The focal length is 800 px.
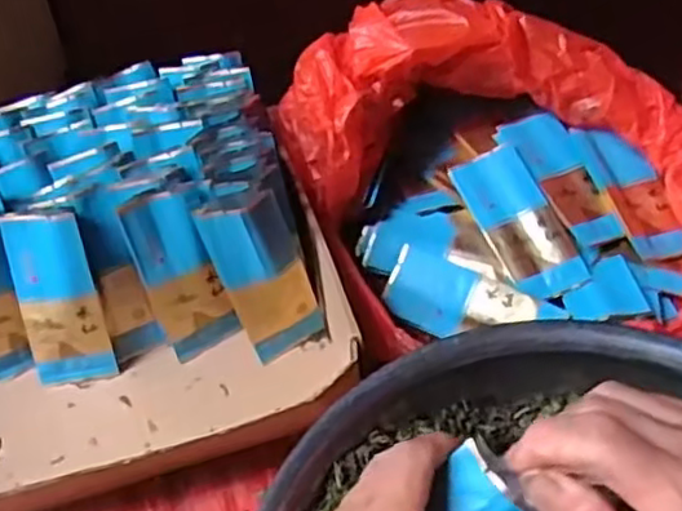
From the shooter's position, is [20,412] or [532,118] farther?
[532,118]

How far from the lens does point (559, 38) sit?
59.9cm

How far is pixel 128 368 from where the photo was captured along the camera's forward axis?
58.3 cm

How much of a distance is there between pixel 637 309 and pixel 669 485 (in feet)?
0.97

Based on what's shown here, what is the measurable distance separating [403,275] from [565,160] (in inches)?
6.33

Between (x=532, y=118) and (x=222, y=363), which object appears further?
(x=532, y=118)

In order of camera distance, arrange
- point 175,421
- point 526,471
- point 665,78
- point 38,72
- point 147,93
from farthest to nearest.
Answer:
1. point 665,78
2. point 38,72
3. point 147,93
4. point 175,421
5. point 526,471

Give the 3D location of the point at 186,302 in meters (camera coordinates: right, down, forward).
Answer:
(-0.108, 0.033, 0.562)

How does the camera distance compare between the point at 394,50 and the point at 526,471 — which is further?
the point at 394,50

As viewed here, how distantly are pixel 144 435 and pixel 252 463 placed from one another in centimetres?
7.8

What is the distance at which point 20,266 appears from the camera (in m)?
0.54

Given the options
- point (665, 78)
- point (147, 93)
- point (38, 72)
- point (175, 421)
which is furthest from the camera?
point (665, 78)

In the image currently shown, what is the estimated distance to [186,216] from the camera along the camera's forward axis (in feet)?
1.76

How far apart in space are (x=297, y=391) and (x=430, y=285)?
0.12 m

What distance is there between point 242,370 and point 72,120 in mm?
233

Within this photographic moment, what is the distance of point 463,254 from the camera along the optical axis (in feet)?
1.98

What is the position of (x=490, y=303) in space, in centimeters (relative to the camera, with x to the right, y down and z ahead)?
(10.7, 3.5, 57.6)

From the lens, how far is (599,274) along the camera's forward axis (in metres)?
0.59

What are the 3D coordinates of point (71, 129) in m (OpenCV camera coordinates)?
(-0.204, -0.095, 0.602)

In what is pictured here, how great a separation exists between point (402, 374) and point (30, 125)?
0.35m

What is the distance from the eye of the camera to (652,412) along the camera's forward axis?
32.0 centimetres

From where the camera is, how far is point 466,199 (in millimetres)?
619

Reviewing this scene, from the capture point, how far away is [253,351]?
579 mm
